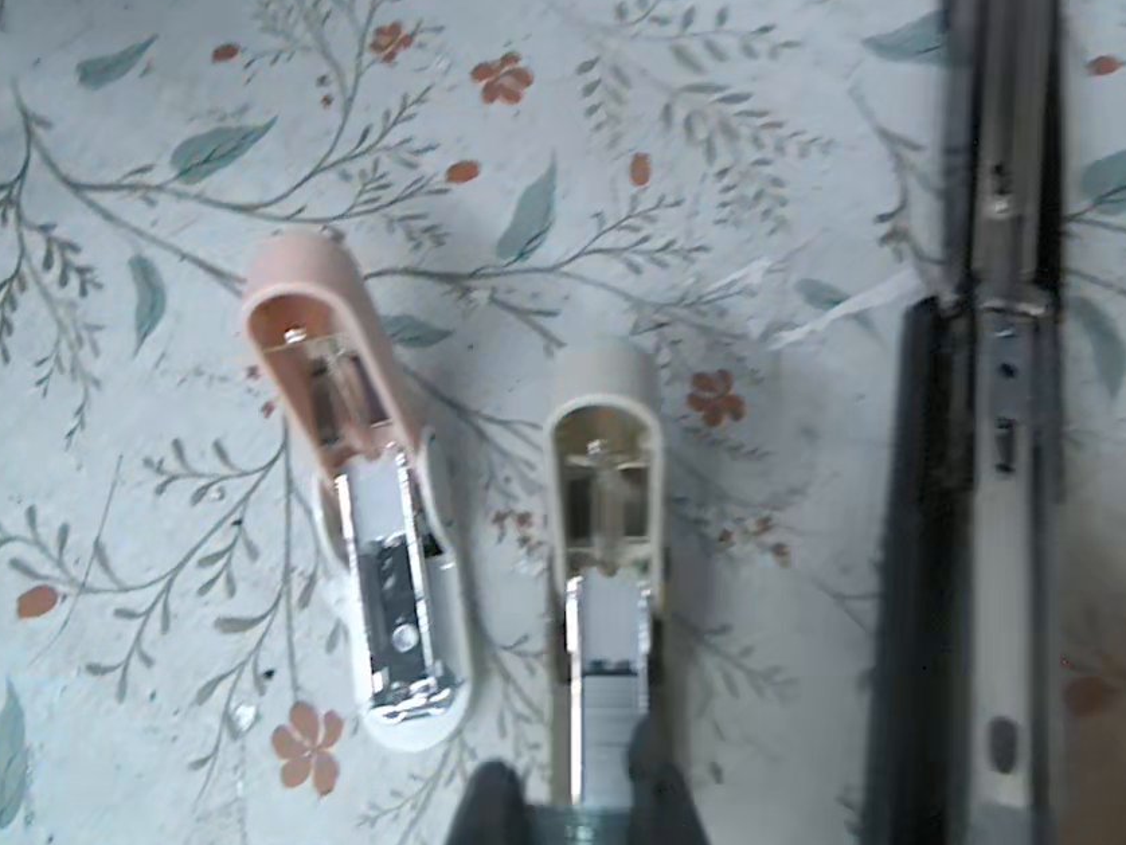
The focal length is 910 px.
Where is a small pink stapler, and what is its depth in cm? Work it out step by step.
Location: (311, 317)
Endpoints: (290, 232), (446, 738)
Span in the image = √((446 − 290)² + (738 − 232)²) = 530 px
Physical span ≈ 11.0 cm
Distance from the camera = focal length × physical span / span in the image = 910 × 11.0 / 530 = 18.9 cm
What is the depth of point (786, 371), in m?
0.228
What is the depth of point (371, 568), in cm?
20.5
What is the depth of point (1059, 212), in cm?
20.7
